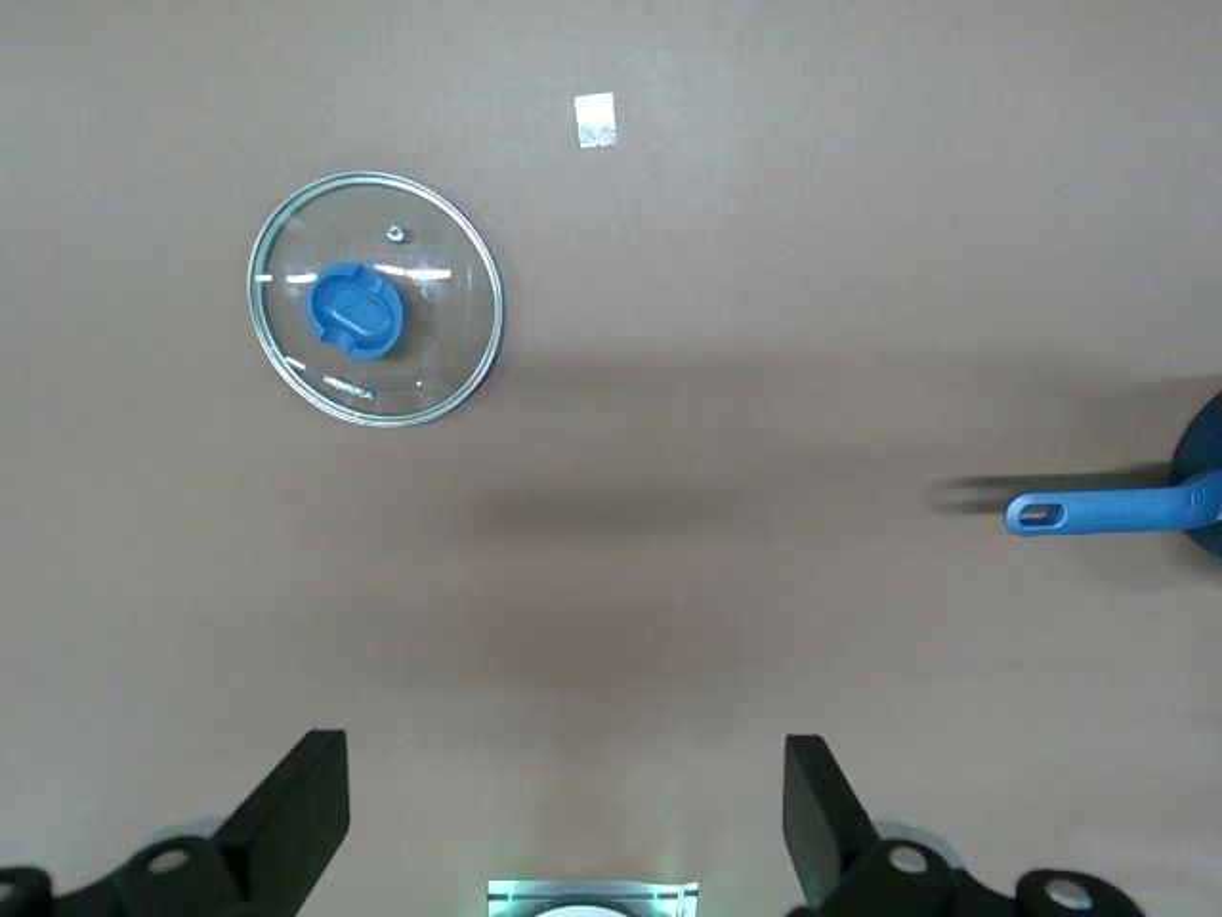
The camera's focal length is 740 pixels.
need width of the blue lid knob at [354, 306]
About 6.2 centimeters.
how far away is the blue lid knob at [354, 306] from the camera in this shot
About 47.3 centimeters.
